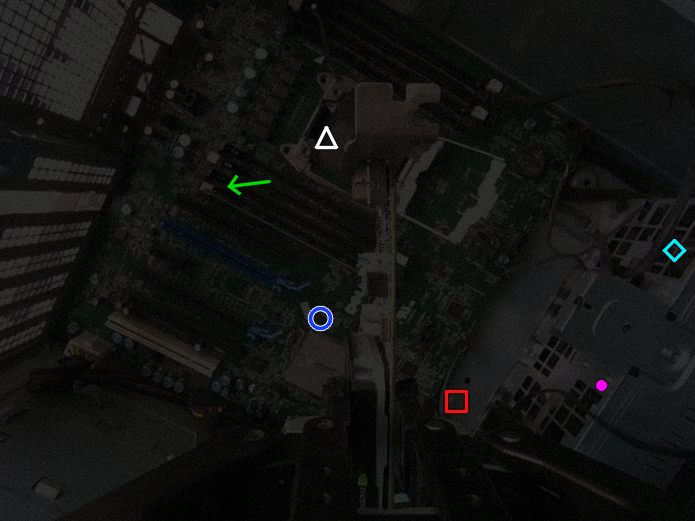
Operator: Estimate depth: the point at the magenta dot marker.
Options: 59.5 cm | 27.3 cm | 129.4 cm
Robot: 27.3 cm
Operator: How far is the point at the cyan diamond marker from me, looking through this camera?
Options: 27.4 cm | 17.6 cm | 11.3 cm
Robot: 27.4 cm
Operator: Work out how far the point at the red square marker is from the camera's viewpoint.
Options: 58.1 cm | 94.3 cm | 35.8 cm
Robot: 35.8 cm
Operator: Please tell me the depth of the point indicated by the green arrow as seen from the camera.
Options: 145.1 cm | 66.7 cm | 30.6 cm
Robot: 30.6 cm
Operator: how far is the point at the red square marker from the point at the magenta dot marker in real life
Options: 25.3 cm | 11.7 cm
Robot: 11.7 cm
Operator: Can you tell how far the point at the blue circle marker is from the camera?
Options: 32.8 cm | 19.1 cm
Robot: 32.8 cm
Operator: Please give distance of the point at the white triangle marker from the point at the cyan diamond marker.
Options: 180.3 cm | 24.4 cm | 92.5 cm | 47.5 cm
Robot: 24.4 cm
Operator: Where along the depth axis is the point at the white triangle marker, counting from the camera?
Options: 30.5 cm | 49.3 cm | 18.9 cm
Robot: 30.5 cm
